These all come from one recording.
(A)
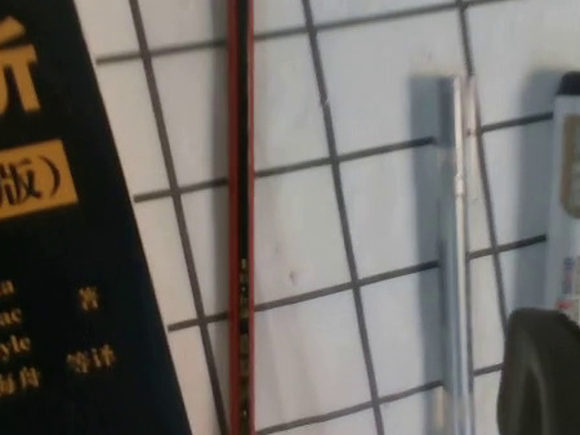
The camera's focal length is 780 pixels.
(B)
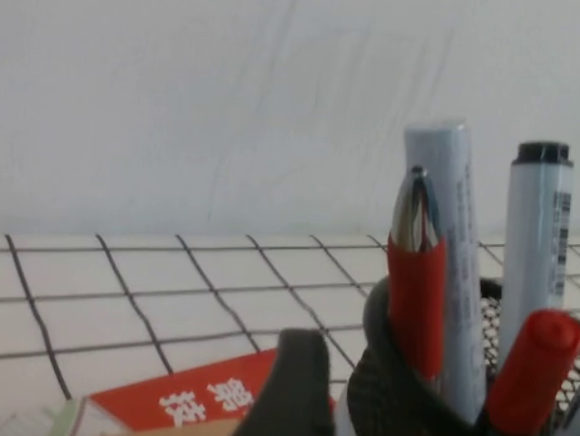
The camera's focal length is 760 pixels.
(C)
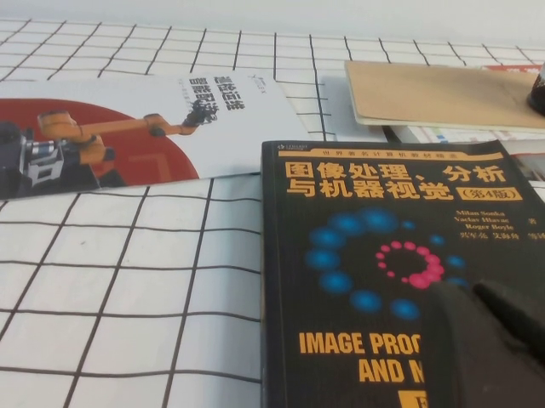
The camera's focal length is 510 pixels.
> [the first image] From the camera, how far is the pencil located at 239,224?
The distance between the lens and the pencil located at 239,224 is 22.5 cm.
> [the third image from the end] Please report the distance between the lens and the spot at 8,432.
From where the picture was taken, the spot at 8,432 is about 18.1 cm away.
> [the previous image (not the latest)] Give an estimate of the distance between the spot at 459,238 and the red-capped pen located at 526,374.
The segment joining the spot at 459,238 and the red-capped pen located at 526,374 has a length of 4.4 cm.
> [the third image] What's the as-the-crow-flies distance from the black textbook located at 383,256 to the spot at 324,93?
The real-world distance between the black textbook located at 383,256 and the spot at 324,93 is approximately 31.2 cm.
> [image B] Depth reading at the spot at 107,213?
Measured from the camera, the spot at 107,213 is 41.4 cm away.
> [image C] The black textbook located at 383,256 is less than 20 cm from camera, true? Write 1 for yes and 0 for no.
0
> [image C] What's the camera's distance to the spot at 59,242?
Relative to the camera, the spot at 59,242 sits at a depth of 34.5 cm.
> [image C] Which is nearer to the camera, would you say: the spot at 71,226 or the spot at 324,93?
Of the spot at 71,226 and the spot at 324,93, the one in front from the camera's view is the spot at 71,226.
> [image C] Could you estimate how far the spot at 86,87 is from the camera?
The z-distance from the camera to the spot at 86,87 is 54.9 cm.
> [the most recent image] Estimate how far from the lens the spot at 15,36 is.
The distance between the lens and the spot at 15,36 is 67.3 cm.
